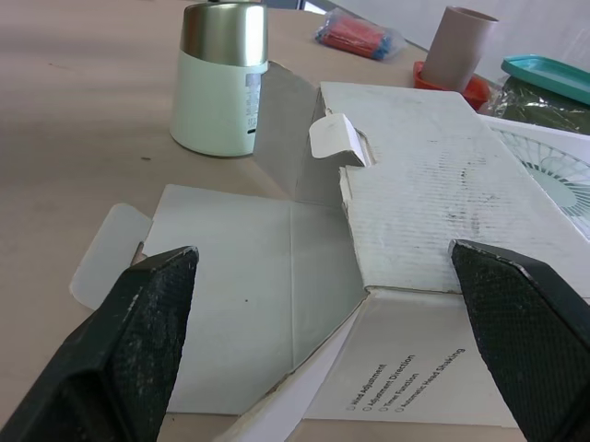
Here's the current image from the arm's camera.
Operator: How much farther away does the spot at (79, 209) sit than the spot at (505, 236)? Answer in a sentence.
Robot: Measured from the camera, the spot at (79, 209) sits behind the spot at (505, 236) by 9.5cm.
Operator: Estimate how far from the lens the spot at (252, 151) is. Answer in a sentence.
Robot: The depth at the spot at (252, 151) is 28.8cm.
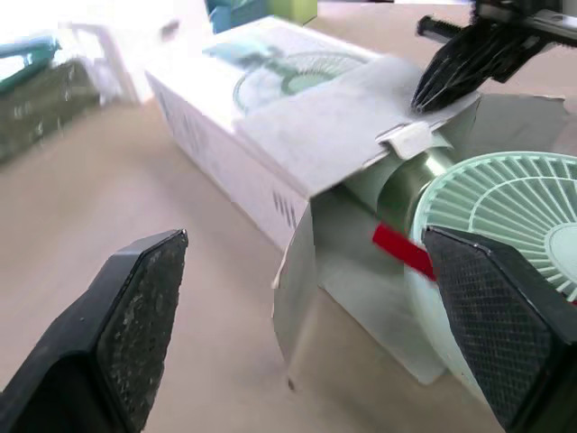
Operator: How much farther away does the spot at (316, 72) sit than the spot at (492, 184)? Answer in a sentence.
Robot: Measured from the camera, the spot at (316, 72) sits behind the spot at (492, 184) by 10.4cm.
Operator: Estimate how far from the lens the spot at (331, 169) is. Answer in a sentence.
Robot: The depth at the spot at (331, 169) is 18.9cm.
